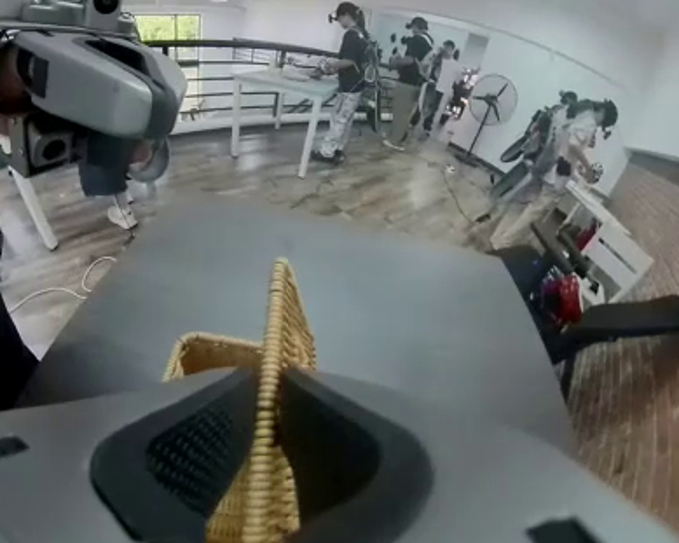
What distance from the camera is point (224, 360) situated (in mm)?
229

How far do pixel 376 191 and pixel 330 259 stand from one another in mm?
2150

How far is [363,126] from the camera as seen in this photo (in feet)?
12.886

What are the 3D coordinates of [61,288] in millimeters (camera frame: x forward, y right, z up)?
(872, -1373, -138)

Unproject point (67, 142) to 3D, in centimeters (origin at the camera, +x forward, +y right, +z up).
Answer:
(10.5, -18.3, 8.7)

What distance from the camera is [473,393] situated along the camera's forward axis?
38.3 centimetres

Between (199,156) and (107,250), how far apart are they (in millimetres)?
1437

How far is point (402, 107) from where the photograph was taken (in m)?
3.301

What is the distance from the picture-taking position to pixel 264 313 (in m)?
0.367

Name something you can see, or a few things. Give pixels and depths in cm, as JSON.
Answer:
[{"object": "open box", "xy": [196, 358], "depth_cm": 22.6}]

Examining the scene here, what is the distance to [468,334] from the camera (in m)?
0.460

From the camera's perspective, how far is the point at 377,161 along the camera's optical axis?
118.52 inches

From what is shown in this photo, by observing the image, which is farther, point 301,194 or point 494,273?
point 301,194

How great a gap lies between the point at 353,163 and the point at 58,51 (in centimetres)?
298.2

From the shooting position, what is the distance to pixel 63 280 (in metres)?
0.898

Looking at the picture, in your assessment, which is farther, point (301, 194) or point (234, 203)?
point (301, 194)

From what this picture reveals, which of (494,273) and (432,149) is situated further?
(432,149)

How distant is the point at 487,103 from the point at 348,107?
2839 mm
